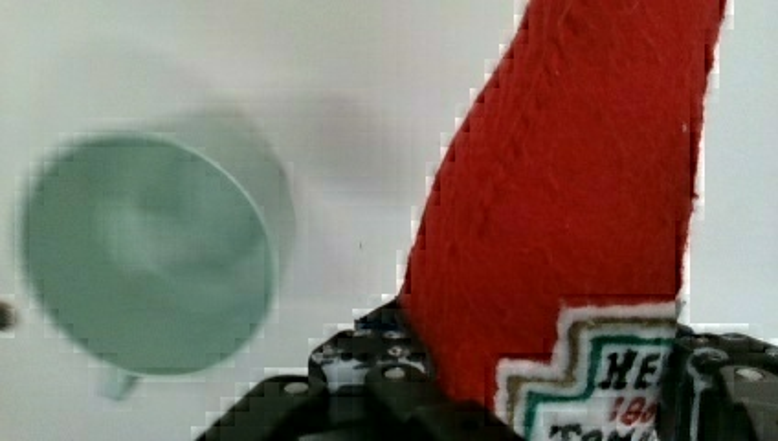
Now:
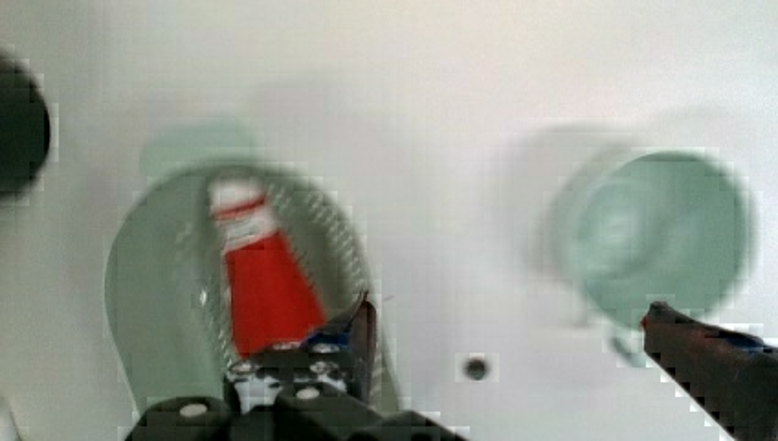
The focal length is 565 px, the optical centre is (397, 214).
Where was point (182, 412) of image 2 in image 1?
on the gripper
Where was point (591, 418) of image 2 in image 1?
out of view
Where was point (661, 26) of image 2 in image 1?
out of view
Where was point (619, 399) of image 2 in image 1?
out of view
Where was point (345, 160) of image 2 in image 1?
out of view
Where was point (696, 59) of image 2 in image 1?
out of view
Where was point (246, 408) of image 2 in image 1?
on the gripper
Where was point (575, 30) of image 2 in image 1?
out of view
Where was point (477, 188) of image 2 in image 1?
out of view
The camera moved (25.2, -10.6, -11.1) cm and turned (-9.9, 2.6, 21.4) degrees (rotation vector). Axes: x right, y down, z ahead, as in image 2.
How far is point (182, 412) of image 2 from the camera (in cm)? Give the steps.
In image 1: it moves with the camera, so can't triangulate
Estimated depth ≈ 9.5 cm
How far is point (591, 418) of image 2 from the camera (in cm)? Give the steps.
In image 1: out of view, so can't triangulate
Estimated depth ≈ 42.6 cm
